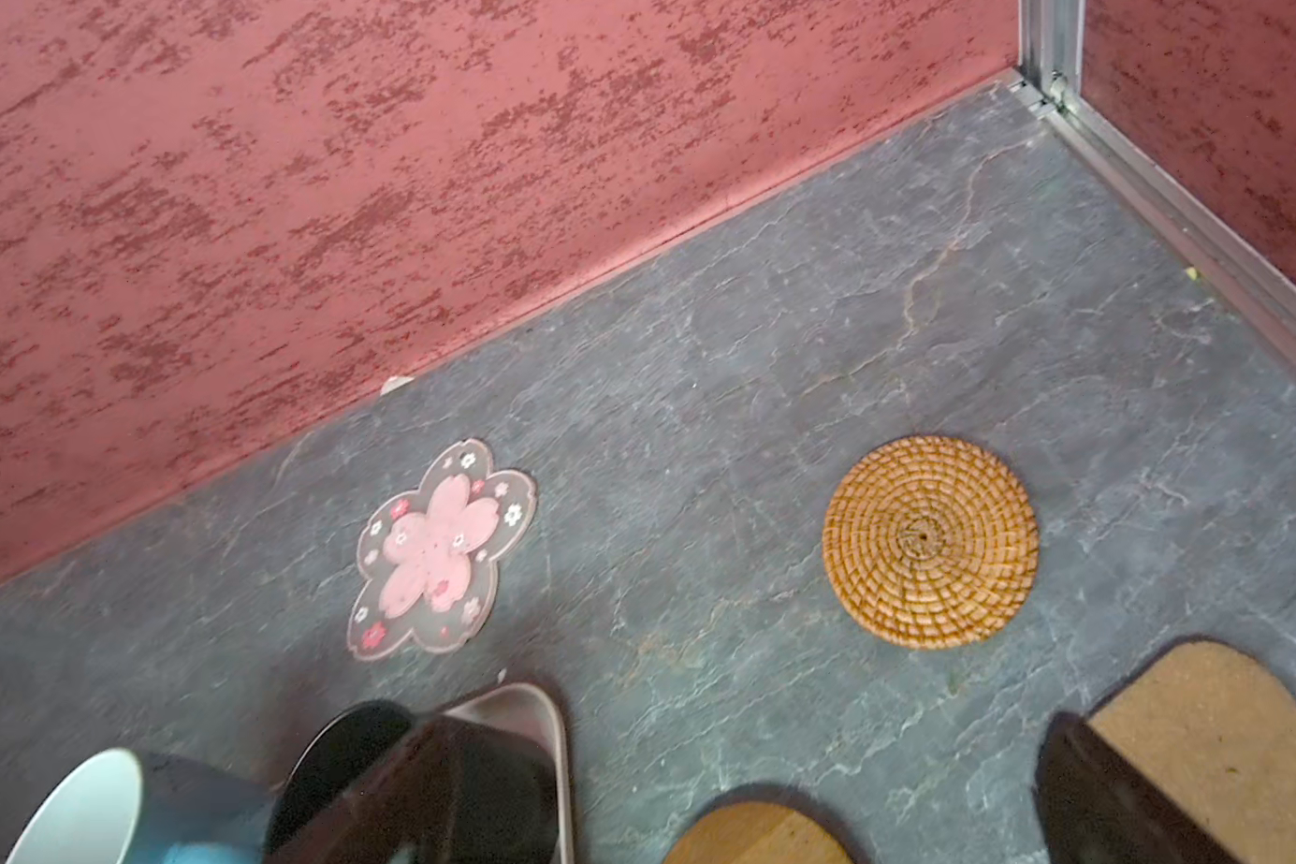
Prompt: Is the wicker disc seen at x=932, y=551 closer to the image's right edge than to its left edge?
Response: yes

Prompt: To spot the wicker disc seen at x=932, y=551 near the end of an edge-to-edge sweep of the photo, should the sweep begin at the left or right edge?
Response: left

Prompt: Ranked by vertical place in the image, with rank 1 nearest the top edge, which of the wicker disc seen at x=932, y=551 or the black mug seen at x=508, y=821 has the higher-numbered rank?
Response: the black mug

